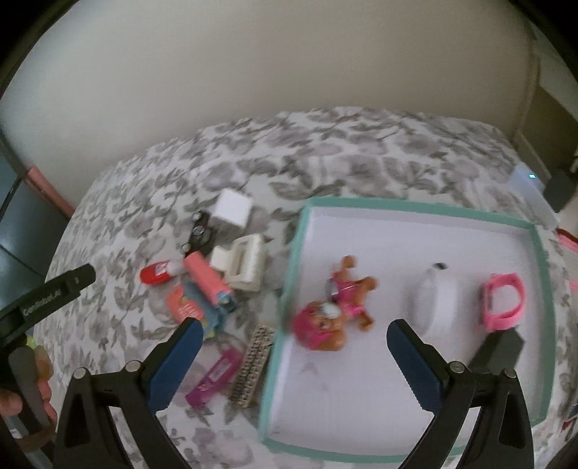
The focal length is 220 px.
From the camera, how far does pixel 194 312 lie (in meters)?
0.20

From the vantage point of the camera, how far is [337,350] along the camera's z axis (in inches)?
5.88

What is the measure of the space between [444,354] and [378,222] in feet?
0.48

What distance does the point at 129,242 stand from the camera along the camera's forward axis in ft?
1.00

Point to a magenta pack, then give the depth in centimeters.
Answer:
[215, 377], 17.5 centimeters

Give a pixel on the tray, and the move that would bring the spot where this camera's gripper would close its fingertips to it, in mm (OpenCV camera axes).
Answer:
[415, 211], offset (122, -79, 66)

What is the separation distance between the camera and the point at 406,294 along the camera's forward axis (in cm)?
18.2

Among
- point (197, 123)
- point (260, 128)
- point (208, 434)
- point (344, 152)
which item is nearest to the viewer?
point (208, 434)

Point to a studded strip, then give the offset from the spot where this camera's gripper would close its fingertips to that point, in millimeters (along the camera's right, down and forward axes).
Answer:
(253, 364), offset (-35, 58, 42)

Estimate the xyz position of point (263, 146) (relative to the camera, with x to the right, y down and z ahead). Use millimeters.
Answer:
(-48, -177, 333)

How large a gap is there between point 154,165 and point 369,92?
50.1 centimetres

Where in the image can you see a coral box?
(204, 280)

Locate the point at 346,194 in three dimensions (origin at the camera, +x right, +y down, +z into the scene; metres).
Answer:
(0.063, -0.071, 0.251)

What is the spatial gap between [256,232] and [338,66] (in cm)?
36.6

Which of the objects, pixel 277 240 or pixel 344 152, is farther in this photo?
pixel 344 152

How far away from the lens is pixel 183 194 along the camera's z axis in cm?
32.1

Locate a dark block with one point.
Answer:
(500,348)

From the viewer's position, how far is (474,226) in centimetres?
18.7

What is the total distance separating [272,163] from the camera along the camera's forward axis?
28.9 cm

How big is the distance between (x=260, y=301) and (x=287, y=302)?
0.128 feet

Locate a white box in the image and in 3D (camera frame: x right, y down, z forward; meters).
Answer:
[233, 207], at (-0.067, -0.052, 0.241)

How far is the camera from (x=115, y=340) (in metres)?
0.23

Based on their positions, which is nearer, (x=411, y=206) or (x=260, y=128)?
(x=411, y=206)
